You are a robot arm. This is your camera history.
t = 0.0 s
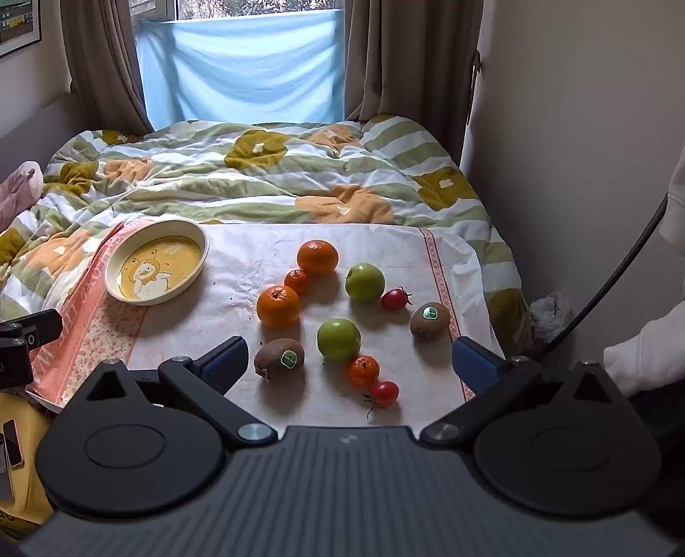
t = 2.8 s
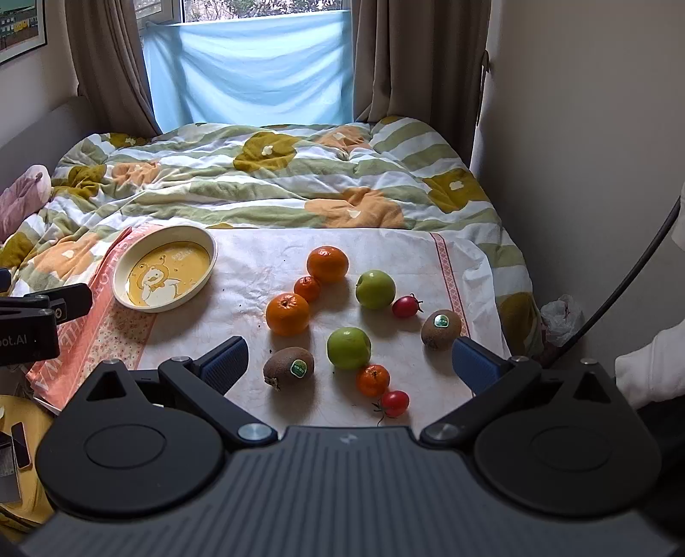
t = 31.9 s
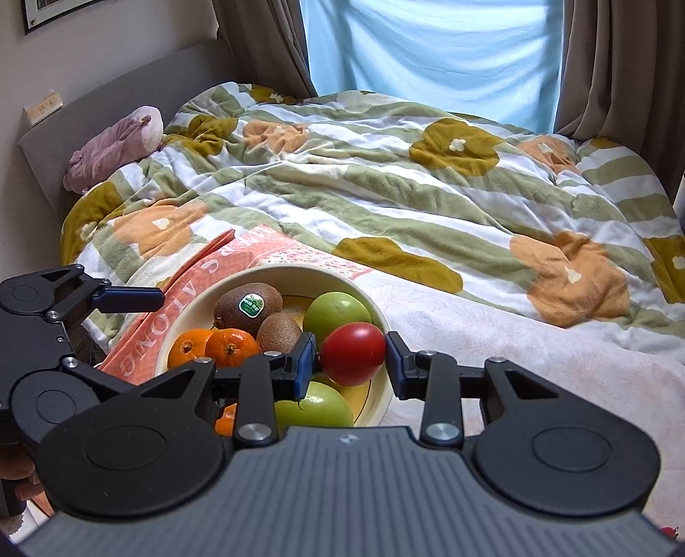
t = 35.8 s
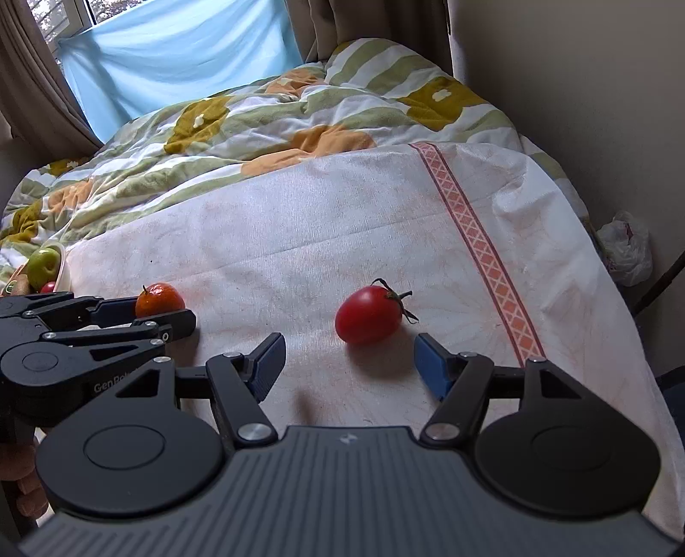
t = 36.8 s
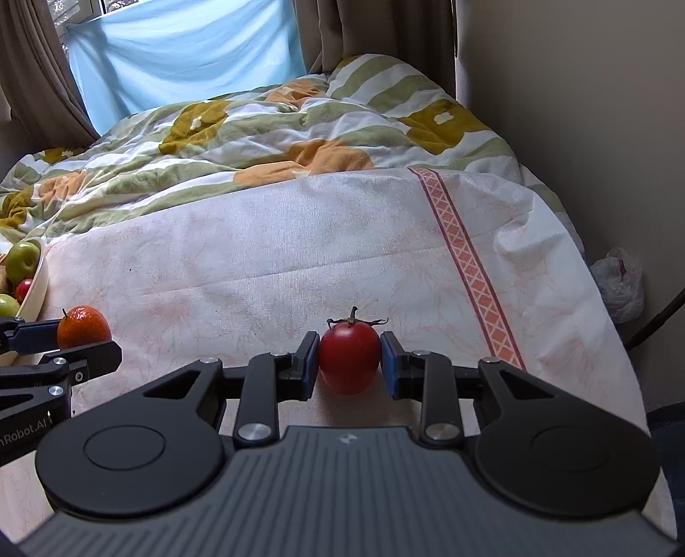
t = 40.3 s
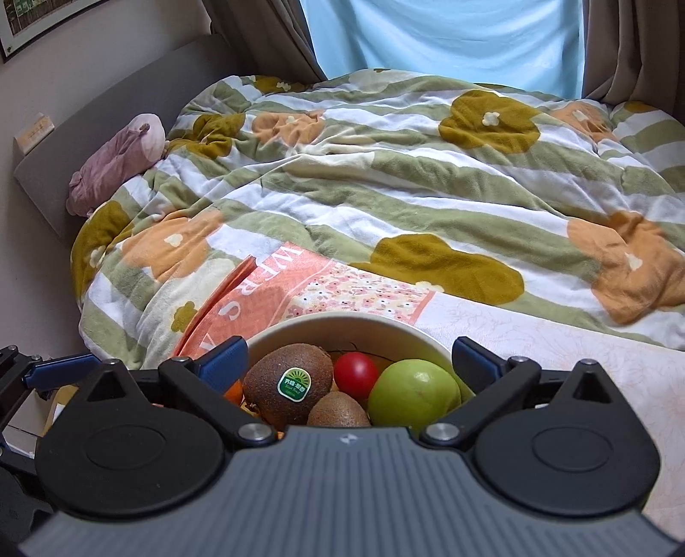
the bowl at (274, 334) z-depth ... 9 inches
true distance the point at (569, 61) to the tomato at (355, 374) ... 53 inches
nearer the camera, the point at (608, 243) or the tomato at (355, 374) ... the tomato at (355, 374)
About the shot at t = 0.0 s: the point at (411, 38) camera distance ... 43 inches
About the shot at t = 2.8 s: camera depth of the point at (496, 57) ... 42 inches
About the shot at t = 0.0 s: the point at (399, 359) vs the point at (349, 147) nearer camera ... the point at (399, 359)
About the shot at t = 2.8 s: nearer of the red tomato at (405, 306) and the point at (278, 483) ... the point at (278, 483)
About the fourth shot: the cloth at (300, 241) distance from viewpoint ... 9 inches
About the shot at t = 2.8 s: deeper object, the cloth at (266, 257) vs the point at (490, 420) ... the cloth at (266, 257)
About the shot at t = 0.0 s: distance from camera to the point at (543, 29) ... 27 inches
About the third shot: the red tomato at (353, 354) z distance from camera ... 5 inches
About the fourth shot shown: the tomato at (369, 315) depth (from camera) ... 6 inches
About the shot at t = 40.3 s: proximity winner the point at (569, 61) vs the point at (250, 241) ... the point at (250, 241)
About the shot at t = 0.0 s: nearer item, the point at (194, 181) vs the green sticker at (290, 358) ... the green sticker at (290, 358)
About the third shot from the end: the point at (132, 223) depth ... 12 inches
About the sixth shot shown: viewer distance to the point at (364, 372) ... 7 inches
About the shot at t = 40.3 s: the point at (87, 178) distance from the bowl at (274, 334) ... 37 inches
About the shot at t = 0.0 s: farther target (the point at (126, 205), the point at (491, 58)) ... the point at (491, 58)
